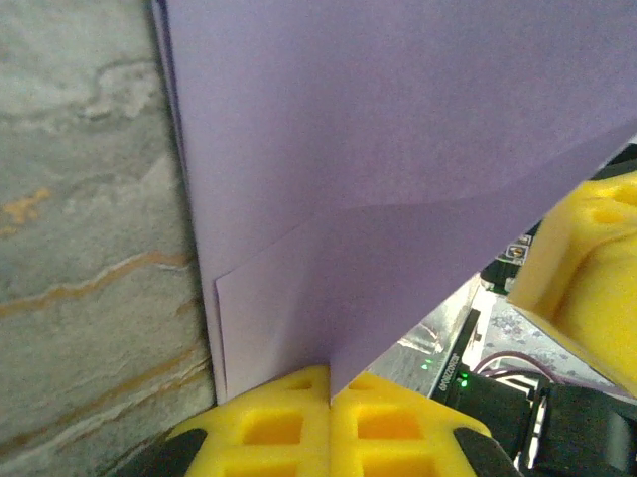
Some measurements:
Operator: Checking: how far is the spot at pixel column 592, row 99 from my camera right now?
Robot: Looks like 5.9 cm.
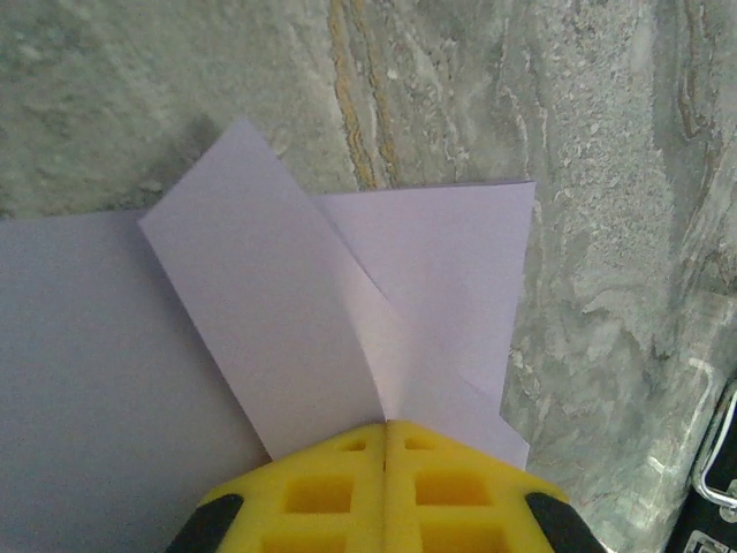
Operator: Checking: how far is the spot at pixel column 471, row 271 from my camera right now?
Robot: Looks like 9.5 cm.
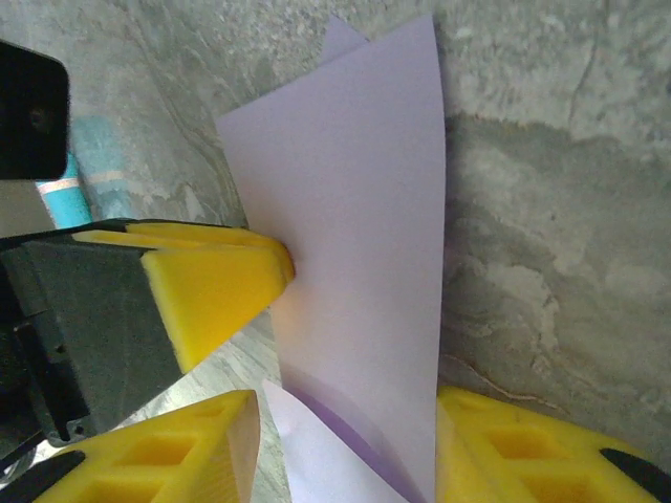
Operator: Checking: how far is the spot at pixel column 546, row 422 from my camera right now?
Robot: Looks like 7.1 cm.
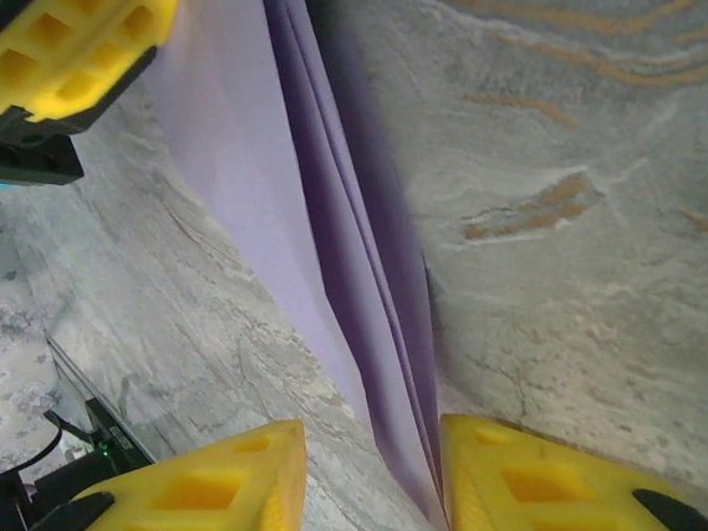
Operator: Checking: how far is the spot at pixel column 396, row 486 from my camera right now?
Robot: Looks like 12.6 cm.
